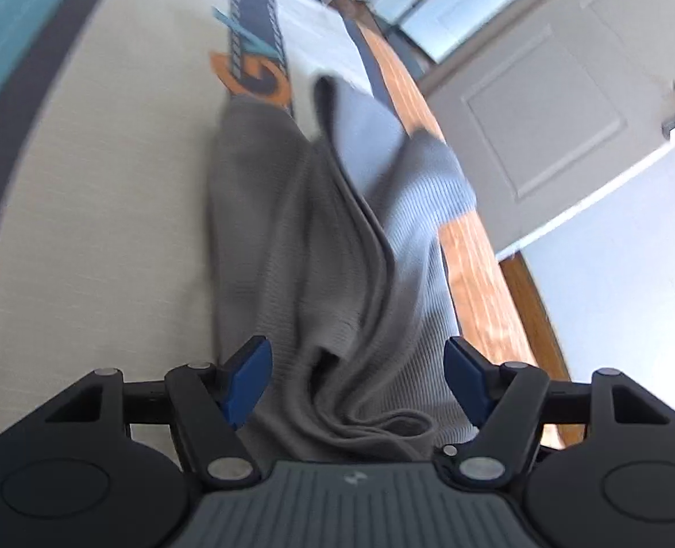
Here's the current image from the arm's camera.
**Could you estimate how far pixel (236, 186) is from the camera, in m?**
0.220 m or so.

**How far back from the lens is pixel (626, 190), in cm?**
Somewhere near 128.0 cm.

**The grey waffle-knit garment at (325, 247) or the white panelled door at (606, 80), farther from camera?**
Farther: the white panelled door

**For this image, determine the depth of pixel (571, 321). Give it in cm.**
It's roughly 143.7 cm from the lens.

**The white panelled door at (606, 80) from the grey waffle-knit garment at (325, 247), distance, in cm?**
Around 163.8 cm.

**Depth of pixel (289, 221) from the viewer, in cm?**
Somewhere near 18.7 cm.

